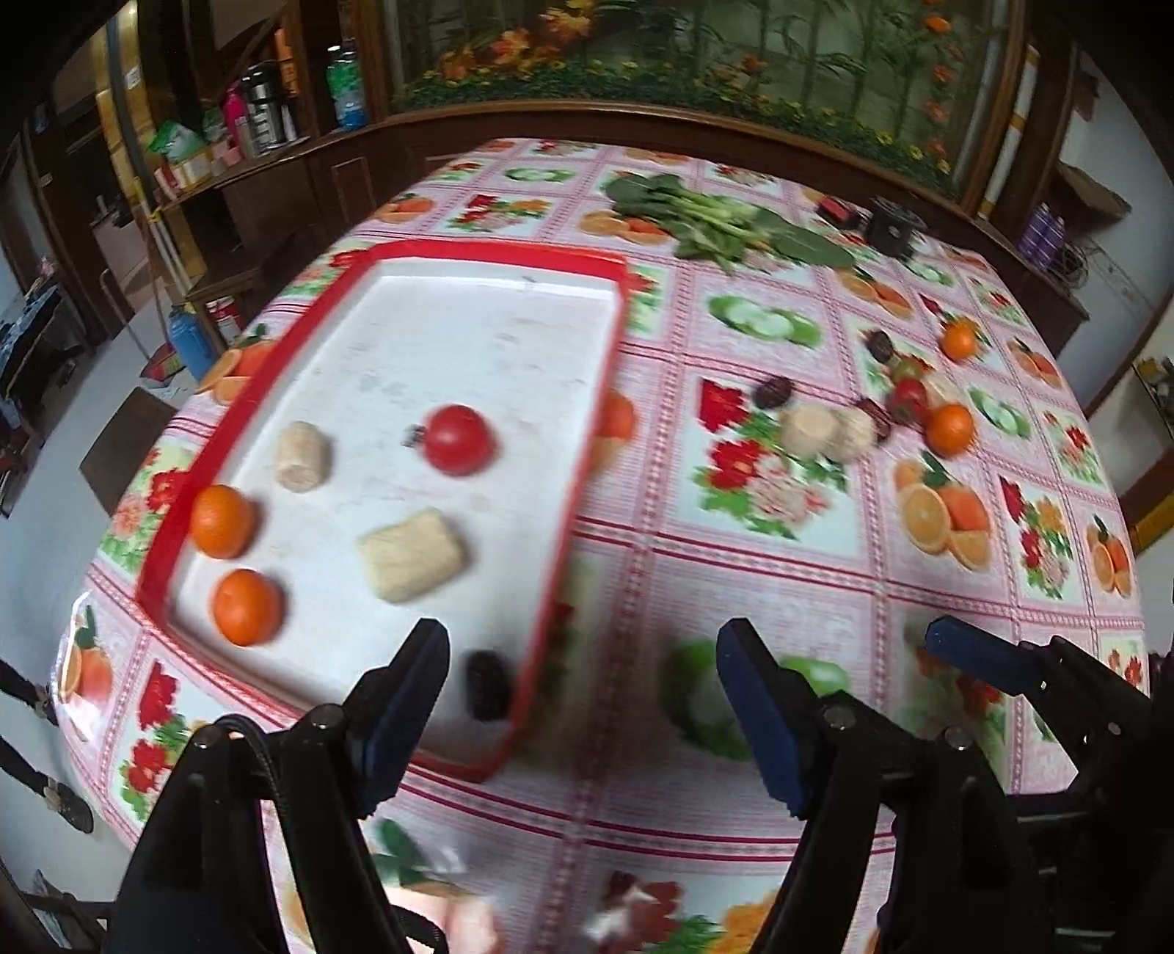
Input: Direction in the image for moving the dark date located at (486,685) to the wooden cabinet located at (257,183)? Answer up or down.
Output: up
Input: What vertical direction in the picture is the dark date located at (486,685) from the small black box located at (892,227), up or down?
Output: down
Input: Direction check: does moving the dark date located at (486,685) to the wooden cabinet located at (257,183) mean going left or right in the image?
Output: left
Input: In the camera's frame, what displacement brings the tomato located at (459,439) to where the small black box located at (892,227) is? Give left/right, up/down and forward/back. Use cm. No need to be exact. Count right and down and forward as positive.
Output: 41, -29, 16
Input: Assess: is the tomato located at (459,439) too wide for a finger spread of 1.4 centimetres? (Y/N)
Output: Y
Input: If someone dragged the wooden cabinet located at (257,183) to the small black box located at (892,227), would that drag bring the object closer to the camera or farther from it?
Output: closer
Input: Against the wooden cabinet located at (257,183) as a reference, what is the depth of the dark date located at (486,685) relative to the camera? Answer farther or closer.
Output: closer
